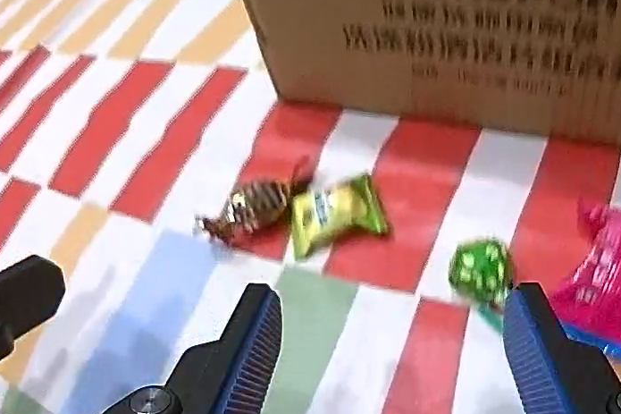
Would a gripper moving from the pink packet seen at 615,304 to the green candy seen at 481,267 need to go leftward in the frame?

yes

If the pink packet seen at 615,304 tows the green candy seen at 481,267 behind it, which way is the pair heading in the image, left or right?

right

